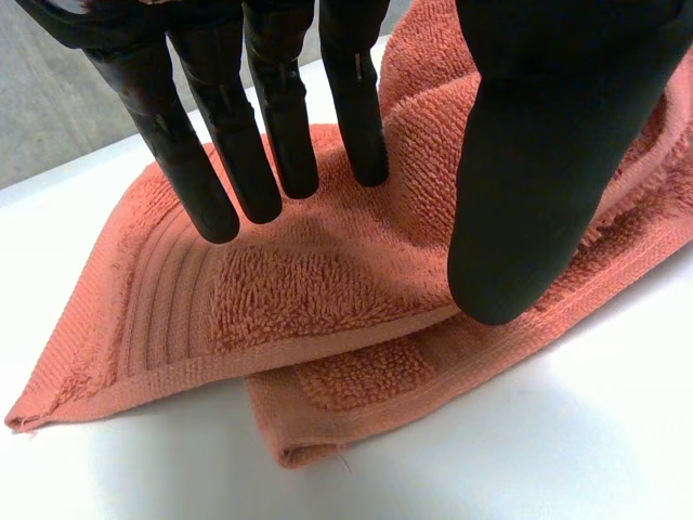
distance from camera to pixel <3, 185>	21.3 inches
distance from camera to pixel <49, 200>	15.0 inches
distance from camera to pixel <14, 193>	18.5 inches
distance from camera to pixel <95, 113>	23.6 inches
distance from camera to pixel <105, 142>	24.2 inches
